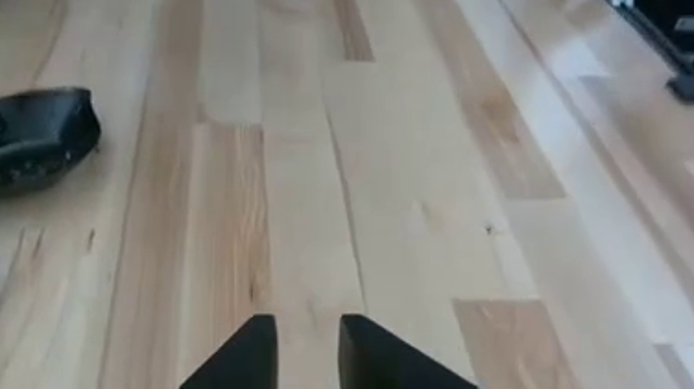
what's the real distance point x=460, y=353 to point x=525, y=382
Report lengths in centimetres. 2.9
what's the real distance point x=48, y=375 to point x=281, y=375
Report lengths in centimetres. 9.8
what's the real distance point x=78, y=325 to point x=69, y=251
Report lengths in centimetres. 4.8
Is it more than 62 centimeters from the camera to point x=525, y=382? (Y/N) N.
